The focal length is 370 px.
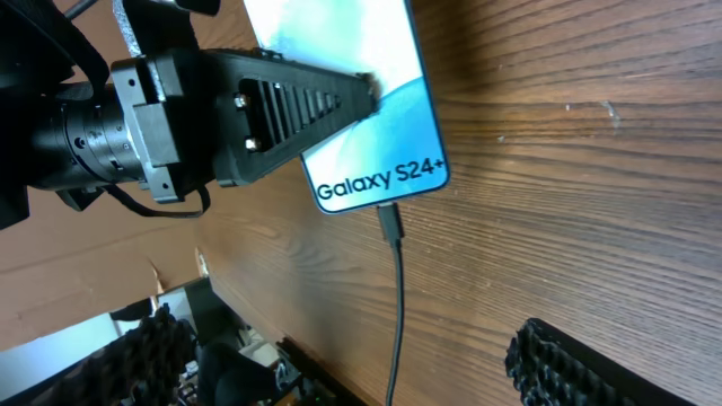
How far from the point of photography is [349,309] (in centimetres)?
42.0

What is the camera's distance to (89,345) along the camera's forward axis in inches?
116.05

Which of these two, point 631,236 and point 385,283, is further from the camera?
point 385,283

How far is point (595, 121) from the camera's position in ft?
0.594

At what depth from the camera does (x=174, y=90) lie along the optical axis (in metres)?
0.157

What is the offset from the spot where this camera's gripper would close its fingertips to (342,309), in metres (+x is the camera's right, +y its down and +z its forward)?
(-0.018, 0.093, 0.336)

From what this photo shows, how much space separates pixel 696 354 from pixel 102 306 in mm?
966

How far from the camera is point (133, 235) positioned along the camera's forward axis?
0.813 meters

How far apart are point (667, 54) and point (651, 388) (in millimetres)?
155

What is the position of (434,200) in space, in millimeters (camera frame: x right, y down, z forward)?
(58, -1, 276)

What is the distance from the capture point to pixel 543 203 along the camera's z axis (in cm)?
21.3

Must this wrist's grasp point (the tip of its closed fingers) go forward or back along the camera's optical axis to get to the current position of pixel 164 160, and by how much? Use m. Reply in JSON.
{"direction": "forward", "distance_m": 0.064}

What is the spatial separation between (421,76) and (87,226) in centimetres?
84.4

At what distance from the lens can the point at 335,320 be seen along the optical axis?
0.452 meters

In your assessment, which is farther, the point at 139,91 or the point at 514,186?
the point at 514,186

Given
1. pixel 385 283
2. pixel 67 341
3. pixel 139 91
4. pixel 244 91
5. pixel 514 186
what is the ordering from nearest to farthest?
pixel 139 91 < pixel 244 91 < pixel 514 186 < pixel 385 283 < pixel 67 341

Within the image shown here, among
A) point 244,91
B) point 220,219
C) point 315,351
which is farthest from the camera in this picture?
point 220,219

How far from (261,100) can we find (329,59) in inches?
1.53

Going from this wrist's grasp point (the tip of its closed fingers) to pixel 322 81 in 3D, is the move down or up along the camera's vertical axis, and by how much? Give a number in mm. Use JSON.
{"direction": "up", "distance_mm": 90}

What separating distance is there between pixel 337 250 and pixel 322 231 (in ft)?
0.102

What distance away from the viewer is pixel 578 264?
0.680ft

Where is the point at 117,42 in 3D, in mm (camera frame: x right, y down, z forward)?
(-491, -325, 741)

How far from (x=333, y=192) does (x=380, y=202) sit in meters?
0.026

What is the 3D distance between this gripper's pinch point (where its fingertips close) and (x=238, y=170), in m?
0.115

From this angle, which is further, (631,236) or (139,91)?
(631,236)

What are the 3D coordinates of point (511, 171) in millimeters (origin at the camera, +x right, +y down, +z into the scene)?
(94, -18, 223)

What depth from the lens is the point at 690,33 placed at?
14.7cm
